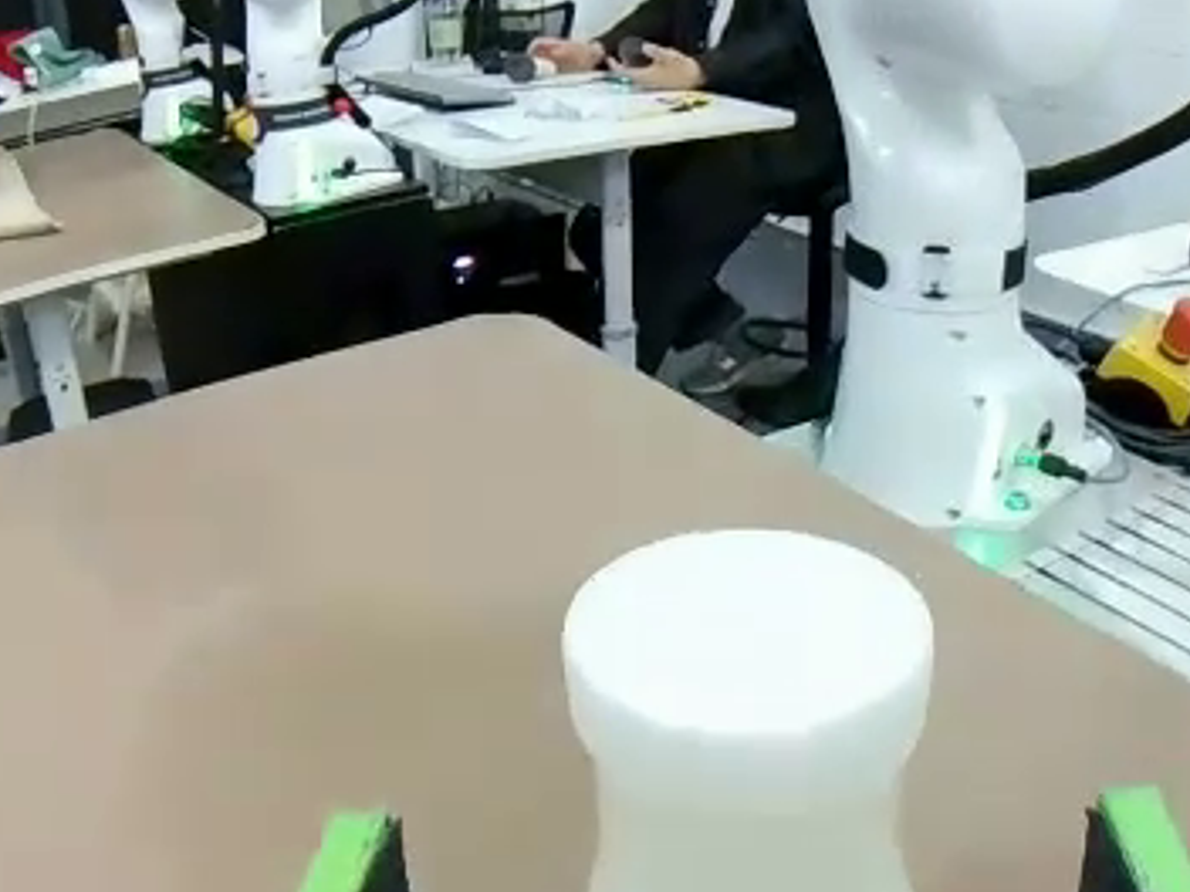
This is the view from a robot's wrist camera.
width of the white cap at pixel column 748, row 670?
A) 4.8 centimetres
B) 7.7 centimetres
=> A
